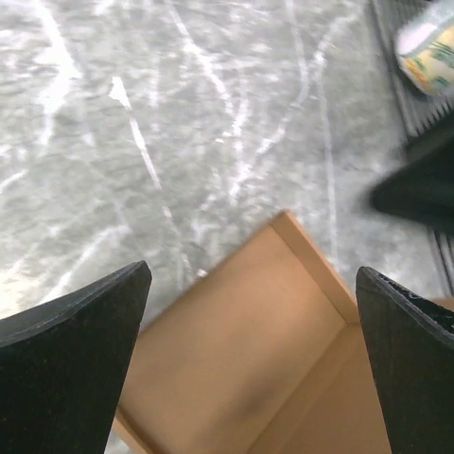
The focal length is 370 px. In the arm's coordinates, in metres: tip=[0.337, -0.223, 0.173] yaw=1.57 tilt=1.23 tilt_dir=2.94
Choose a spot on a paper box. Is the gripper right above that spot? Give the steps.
Paper box: at (239, 351)
Spot straight below the gripper: (158, 303)
Error right in the picture: about 0.071 m
Error up in the picture: about -0.034 m
Picture right, in the arm's axes = (cos(yaw), sin(yaw)) = (cos(1.57), sin(1.57)) = (0.001, 1.000)
Picture up, in the arm's axes = (-sin(yaw), cos(yaw)) = (-1.000, 0.001)
Move = error right * picture right + error up * picture up = 0.071 * (0.001, 1.000) + (-0.034) * (-1.000, 0.001) = (0.034, 0.071) m
Target = tip + move = (0.337, -0.223) + (0.034, 0.071) = (0.371, -0.152) m
Length of the move = sqrt(0.034^2 + 0.071^2) = 0.079 m
Lined up (within 0.02 m)? 0.079 >= 0.02, so no
